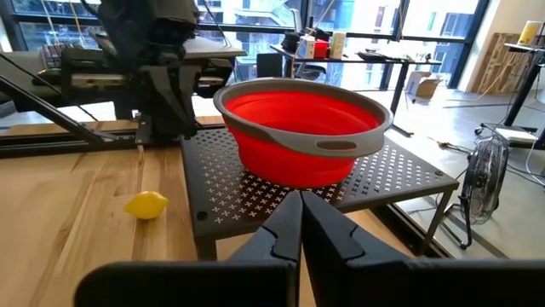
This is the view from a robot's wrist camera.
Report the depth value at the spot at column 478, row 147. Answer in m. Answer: 1.61 m
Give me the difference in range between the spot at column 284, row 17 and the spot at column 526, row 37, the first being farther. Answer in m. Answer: 0.93 m
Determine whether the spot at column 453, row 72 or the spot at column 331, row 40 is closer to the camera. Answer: The spot at column 331, row 40
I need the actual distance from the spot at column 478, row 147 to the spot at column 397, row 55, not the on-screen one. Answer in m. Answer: 1.43 m
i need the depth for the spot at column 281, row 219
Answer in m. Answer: 0.08 m
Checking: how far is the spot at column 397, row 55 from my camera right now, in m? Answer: 2.70 m
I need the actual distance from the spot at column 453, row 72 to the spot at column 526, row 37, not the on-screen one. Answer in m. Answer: 2.31 m
